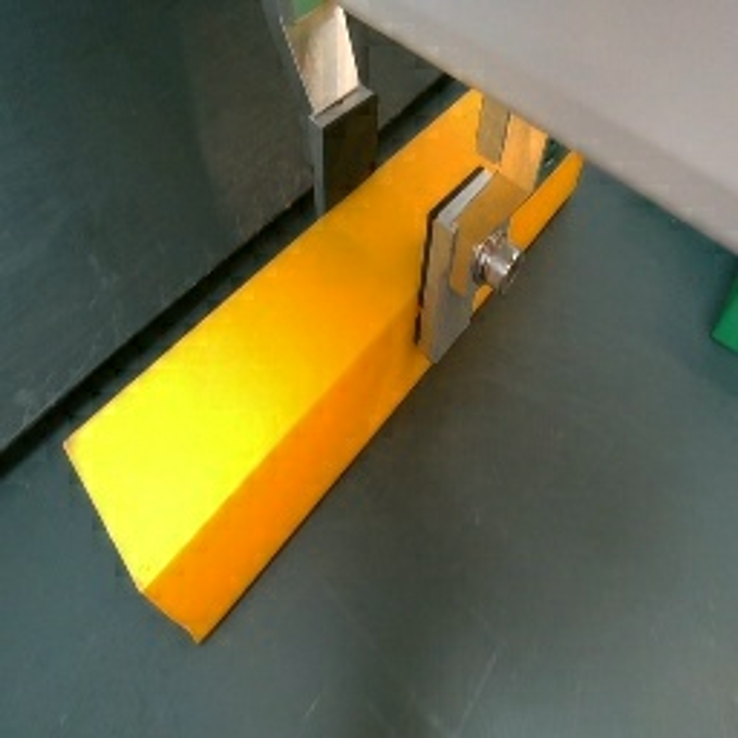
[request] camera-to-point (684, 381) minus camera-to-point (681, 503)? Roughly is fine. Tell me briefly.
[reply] About 2 cm further away.
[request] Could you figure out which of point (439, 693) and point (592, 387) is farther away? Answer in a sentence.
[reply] Point (592, 387) is further.
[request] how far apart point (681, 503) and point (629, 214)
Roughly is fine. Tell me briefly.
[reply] Somewhere around 10 cm.
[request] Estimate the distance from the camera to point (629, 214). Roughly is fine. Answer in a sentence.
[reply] It's about 20 cm away.
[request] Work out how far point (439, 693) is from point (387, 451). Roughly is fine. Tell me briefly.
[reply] About 5 cm.
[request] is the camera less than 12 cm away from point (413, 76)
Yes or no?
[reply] no
